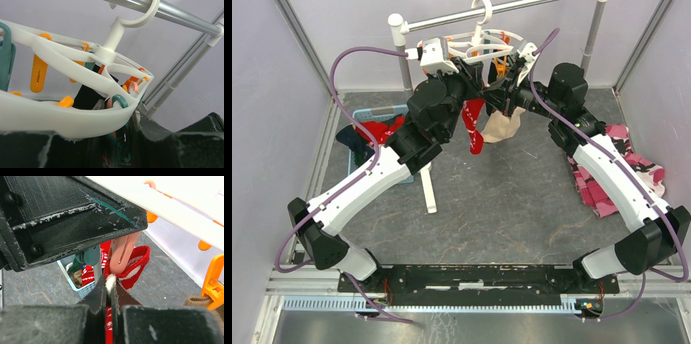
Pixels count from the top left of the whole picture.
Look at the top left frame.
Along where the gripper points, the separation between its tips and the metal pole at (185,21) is 13.3 cm.
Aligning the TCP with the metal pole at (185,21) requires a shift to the right.
